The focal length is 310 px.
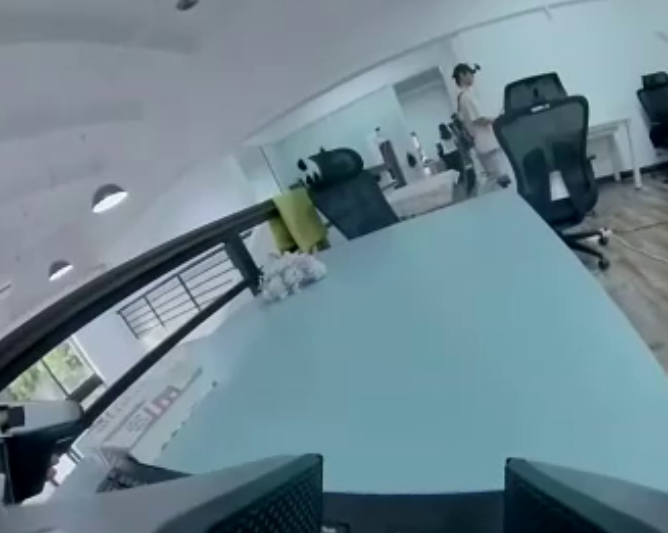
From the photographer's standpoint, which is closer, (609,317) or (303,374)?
(609,317)

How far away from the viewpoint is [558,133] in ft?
4.191

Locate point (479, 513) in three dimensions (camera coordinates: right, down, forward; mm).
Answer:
(59, 109, 99)

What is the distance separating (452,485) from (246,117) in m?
4.589

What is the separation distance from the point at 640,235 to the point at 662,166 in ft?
6.638

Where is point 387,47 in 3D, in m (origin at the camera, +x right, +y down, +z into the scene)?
(0.481, -2.511, 3.211)

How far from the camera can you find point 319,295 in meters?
0.639

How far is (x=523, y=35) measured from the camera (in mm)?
2595

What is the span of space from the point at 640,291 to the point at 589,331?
151.6cm

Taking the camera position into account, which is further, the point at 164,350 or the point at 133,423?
the point at 164,350

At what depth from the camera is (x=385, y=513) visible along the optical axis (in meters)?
0.123

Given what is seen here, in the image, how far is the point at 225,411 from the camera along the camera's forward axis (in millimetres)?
359

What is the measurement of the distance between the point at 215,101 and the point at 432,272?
4482 millimetres

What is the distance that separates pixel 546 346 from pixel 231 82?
4.625 metres

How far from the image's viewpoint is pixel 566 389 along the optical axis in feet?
0.494

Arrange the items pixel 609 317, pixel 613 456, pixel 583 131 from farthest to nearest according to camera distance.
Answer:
pixel 583 131 > pixel 609 317 > pixel 613 456

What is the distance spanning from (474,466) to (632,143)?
142.82 inches

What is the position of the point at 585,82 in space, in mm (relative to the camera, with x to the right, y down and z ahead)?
(2515, -2127, 2427)

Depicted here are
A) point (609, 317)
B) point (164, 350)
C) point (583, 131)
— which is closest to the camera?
point (609, 317)

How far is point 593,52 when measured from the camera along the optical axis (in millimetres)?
2262

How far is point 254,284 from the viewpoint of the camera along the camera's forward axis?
1153mm

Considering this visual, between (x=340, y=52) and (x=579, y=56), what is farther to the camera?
(x=340, y=52)

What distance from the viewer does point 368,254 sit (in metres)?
0.785
